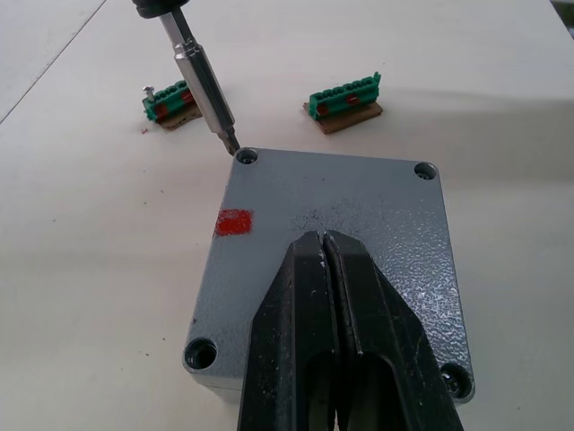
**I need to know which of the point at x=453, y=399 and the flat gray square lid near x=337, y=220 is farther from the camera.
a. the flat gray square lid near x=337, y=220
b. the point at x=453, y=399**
a

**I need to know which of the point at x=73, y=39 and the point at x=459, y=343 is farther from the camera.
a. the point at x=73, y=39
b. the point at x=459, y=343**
a

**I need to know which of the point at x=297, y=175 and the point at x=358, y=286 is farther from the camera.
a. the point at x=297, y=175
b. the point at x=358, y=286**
a

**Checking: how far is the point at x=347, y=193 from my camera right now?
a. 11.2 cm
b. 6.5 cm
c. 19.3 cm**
a

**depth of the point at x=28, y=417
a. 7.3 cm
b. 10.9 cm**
b

